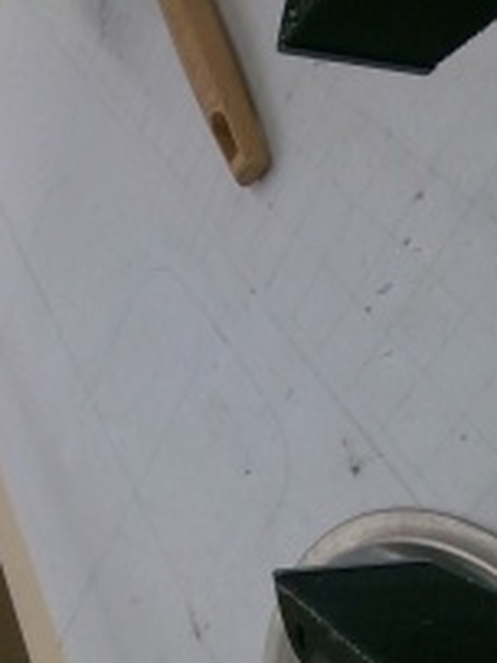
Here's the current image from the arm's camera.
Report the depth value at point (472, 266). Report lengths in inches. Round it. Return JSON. {"estimate_in": 8}
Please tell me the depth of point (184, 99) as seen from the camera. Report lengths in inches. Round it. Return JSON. {"estimate_in": 13}
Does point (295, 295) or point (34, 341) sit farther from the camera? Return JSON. {"estimate": "point (34, 341)"}
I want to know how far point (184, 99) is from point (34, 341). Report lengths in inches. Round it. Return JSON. {"estimate_in": 8}
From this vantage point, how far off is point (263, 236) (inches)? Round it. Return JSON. {"estimate_in": 11}
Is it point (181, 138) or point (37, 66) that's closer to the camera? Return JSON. {"estimate": "point (181, 138)"}
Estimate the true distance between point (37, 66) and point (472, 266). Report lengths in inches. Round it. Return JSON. {"estimate_in": 15}
